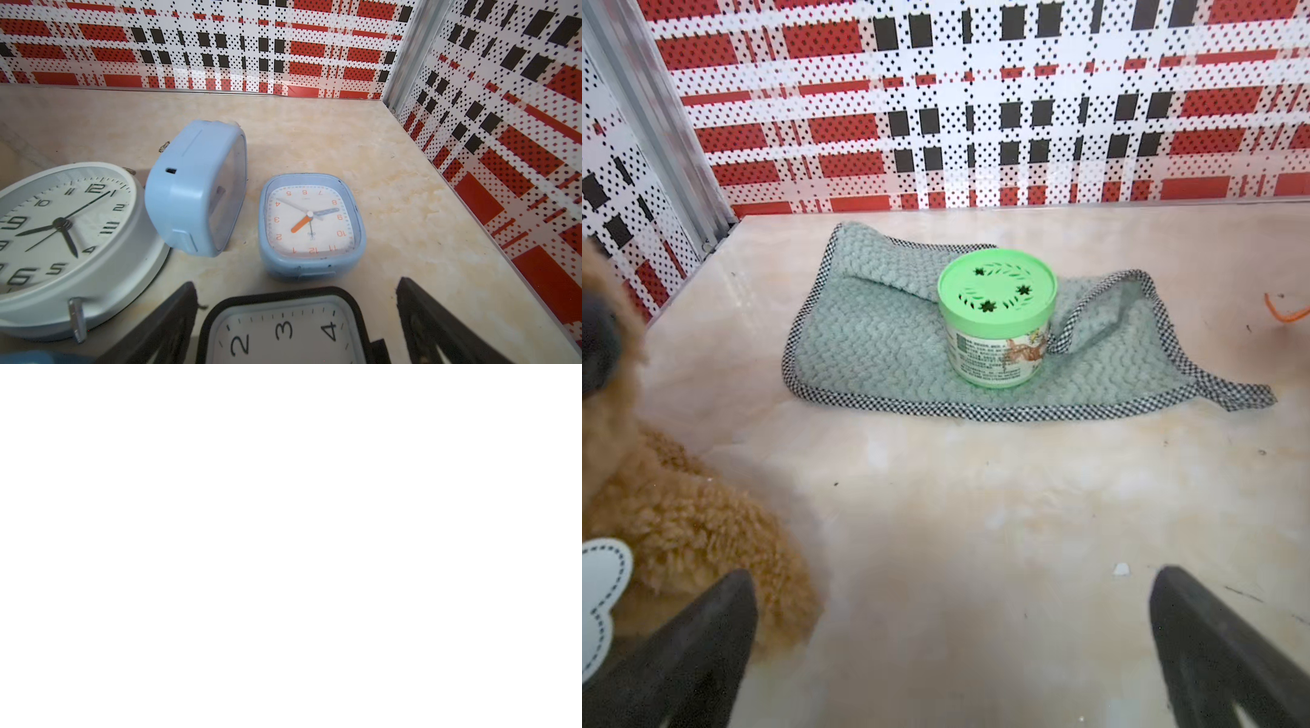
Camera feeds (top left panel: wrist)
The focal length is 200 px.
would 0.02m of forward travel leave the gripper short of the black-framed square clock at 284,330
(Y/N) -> N
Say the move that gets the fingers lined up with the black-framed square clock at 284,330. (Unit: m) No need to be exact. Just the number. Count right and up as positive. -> [-0.01, -0.04]
